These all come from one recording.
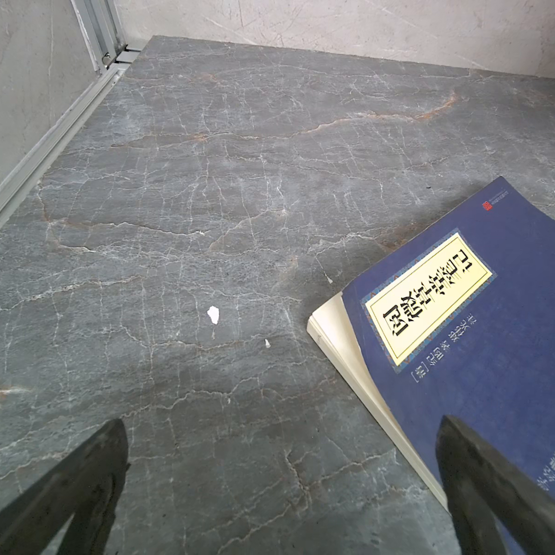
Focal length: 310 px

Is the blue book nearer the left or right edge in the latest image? right
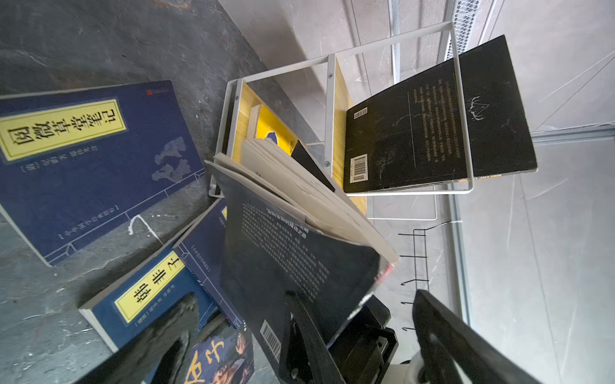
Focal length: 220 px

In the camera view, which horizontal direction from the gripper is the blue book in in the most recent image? left
